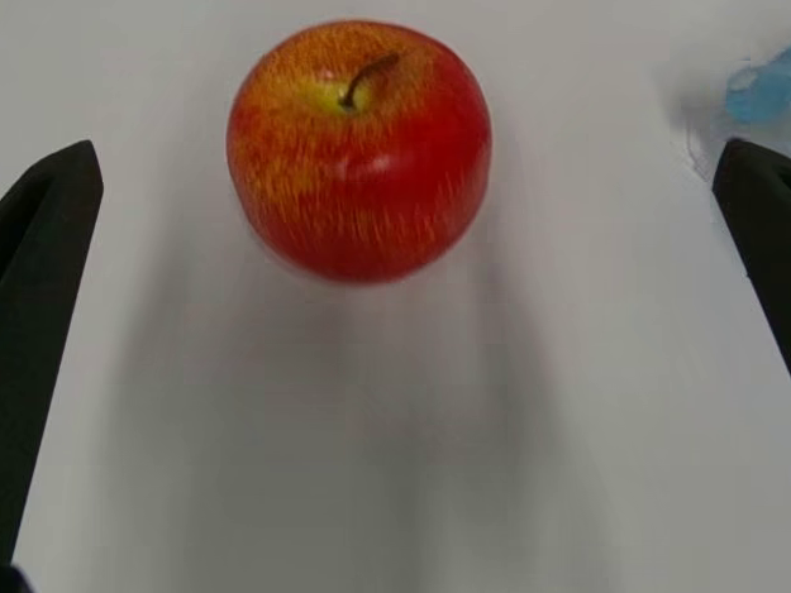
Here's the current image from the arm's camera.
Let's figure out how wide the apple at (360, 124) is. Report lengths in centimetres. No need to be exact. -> 8 cm
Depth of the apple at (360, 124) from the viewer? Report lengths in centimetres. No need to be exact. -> 23 cm
